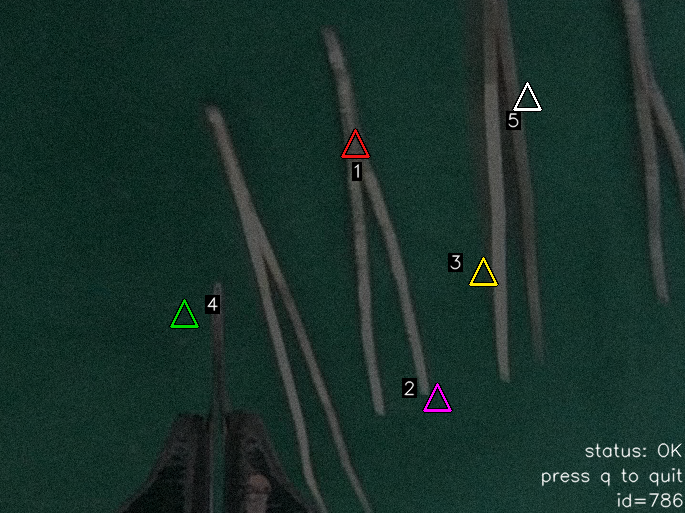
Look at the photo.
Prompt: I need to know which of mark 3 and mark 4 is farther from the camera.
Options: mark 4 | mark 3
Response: mark 3

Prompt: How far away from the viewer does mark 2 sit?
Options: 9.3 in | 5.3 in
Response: 9.3 in

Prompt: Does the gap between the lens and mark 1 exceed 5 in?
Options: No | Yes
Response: Yes

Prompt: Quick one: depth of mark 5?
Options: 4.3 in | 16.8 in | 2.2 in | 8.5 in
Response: 8.5 in

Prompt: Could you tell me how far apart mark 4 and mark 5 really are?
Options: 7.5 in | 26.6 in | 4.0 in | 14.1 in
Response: 4.0 in

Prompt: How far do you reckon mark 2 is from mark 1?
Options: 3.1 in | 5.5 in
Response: 3.1 in

